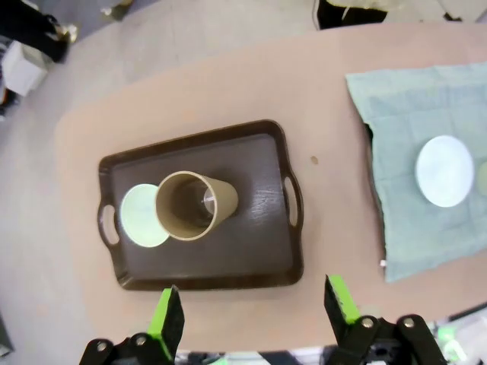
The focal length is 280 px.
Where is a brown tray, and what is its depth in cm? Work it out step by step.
Location: (253, 251)
Endpoints: (190, 135), (209, 288)
Span in pixels = √((209 - 190)² + (288 - 135)²) = 154 px
Actual span ≈ 28.4 cm
Depth = focal length · actual span / span in pixels = 280 · 28.4 / 154 = 51.6 cm
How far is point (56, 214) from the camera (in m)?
1.711
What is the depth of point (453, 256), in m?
0.400
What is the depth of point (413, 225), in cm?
41.3
